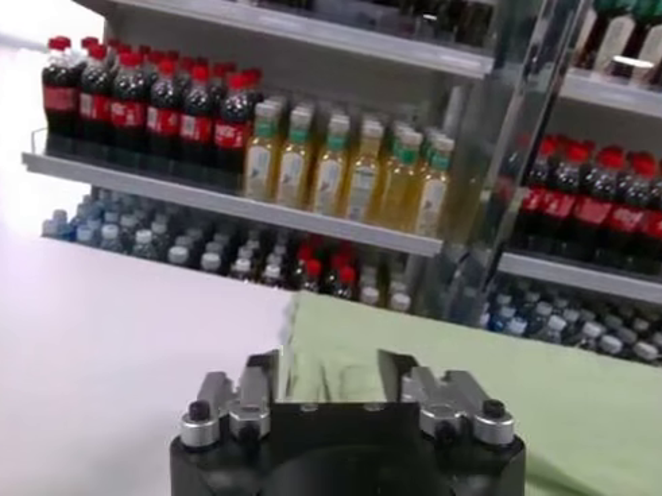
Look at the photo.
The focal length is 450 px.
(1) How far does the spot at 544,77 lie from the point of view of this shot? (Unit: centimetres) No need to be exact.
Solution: ~73 centimetres
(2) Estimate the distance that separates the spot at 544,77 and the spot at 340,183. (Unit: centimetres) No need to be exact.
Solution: ~39 centimetres
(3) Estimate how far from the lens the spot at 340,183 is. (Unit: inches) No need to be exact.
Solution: ~36 inches
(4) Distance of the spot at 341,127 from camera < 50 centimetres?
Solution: no
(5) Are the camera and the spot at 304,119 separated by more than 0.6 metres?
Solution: yes
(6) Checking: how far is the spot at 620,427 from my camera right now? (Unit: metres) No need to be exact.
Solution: ~0.32 metres
